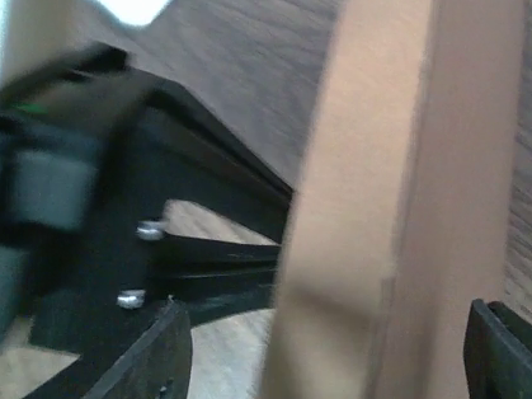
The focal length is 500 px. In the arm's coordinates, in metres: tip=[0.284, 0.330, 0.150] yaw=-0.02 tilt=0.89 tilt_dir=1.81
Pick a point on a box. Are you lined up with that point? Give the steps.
Box: at (354, 289)
Spot straight below the gripper: (328, 331)
Gap right in the picture ~ 0.009 m
Gap up in the picture ~ 0.006 m
Picture right, in the arm's axes = (cos(yaw), sin(yaw)) = (cos(-0.02), sin(-0.02)) = (1.000, -0.020)
Picture up, in the arm's axes = (-sin(yaw), cos(yaw)) = (0.020, 1.000)
Move = gap right * picture right + gap up * picture up = 0.009 * (1.000, -0.020) + 0.006 * (0.020, 1.000) = (0.009, 0.006) m
New position = tip + move = (0.284, 0.330) + (0.009, 0.006) = (0.293, 0.336) m
Length of the move = sqrt(0.009**2 + 0.006**2) = 0.011 m
Lined up (within 0.02 m)? 0.011 < 0.02, so yes
